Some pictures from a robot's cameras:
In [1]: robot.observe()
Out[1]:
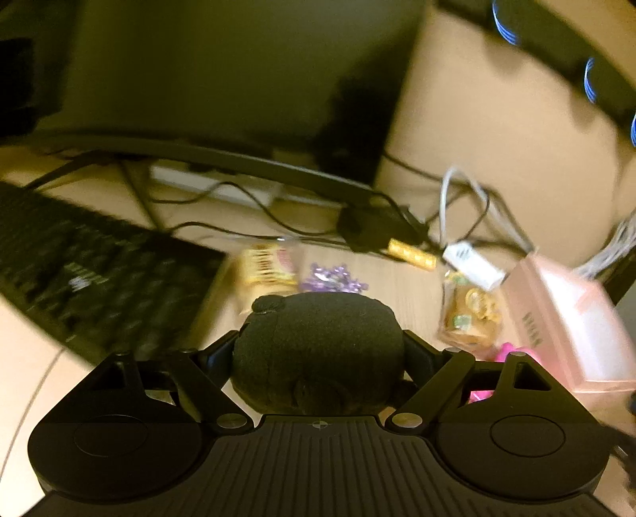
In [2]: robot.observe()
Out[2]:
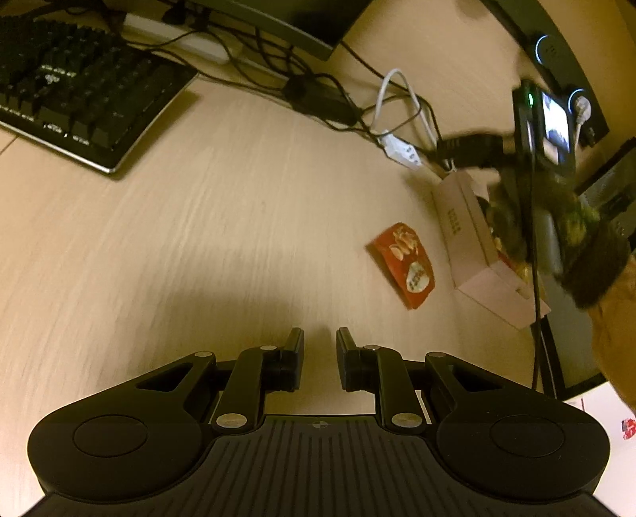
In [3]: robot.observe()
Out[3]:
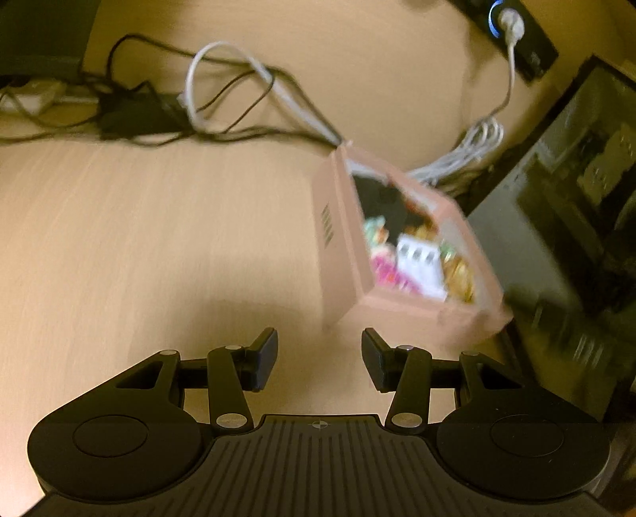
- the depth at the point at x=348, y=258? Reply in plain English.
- Its depth is about 22.2cm.
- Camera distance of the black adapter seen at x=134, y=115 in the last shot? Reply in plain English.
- Looks like 23.2cm.
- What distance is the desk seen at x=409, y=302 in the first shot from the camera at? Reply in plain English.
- The camera is 28.5cm from the desk seen at x=409, y=302 in the first shot.
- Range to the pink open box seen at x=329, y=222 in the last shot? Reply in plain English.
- Approximately 27.1cm.
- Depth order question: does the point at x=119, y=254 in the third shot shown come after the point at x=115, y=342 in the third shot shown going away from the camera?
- Yes
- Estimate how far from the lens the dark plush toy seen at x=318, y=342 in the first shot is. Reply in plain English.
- Close to 10.4cm.
